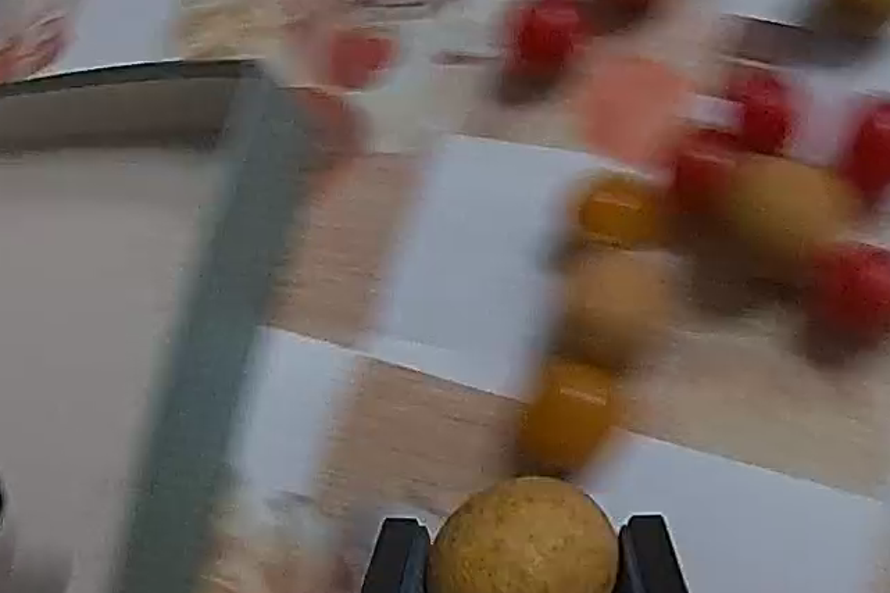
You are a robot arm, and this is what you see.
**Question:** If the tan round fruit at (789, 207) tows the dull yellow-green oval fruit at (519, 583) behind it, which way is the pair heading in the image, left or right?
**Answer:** right

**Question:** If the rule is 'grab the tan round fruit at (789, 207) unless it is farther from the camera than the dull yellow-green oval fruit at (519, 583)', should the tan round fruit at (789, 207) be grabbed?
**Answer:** no

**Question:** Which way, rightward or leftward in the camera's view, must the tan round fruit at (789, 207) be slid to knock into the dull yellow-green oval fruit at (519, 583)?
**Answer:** leftward

